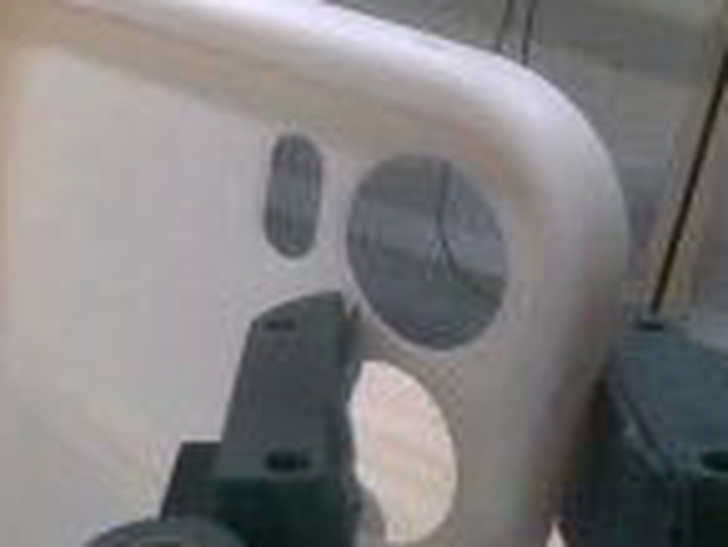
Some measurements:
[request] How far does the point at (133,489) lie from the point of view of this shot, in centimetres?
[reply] 11.6 cm, roughly.
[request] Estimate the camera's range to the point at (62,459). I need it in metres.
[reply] 0.121 m or so.
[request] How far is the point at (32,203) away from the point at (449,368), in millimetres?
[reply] 48 mm or so.
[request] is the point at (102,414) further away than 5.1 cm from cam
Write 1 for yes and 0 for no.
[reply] 1
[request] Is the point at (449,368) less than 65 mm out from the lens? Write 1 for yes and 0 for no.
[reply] 0
